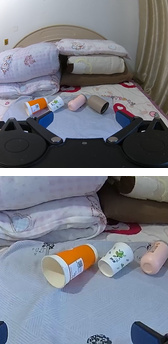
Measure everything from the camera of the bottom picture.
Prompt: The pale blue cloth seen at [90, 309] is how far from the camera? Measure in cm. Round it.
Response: 43 cm

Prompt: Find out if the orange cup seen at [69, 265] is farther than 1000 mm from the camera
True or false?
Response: False

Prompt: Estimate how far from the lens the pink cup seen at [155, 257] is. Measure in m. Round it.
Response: 0.49 m

